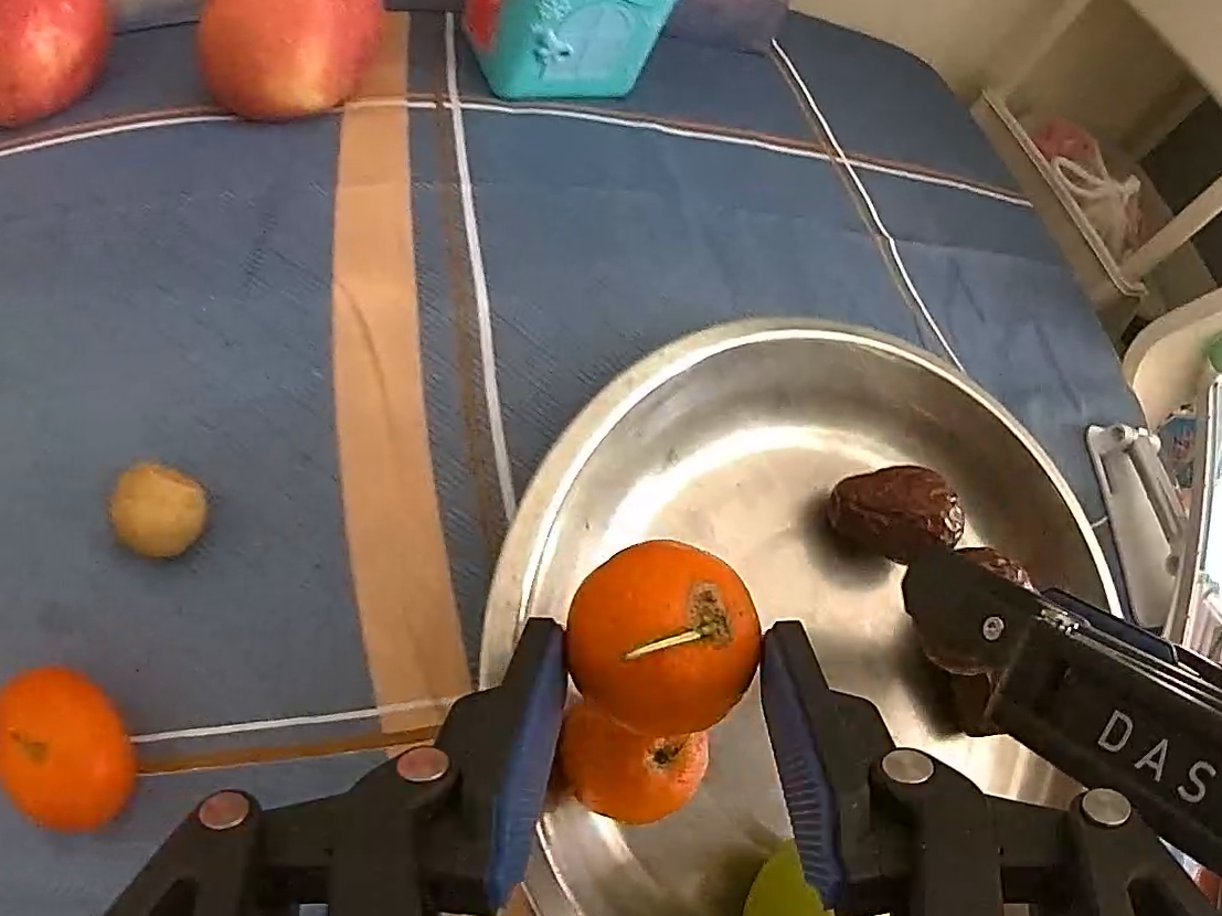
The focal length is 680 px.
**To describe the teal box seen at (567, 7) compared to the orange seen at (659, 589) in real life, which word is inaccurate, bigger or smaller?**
Smaller

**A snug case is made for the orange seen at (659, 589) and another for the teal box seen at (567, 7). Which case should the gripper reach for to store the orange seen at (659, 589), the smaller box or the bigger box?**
The smaller box

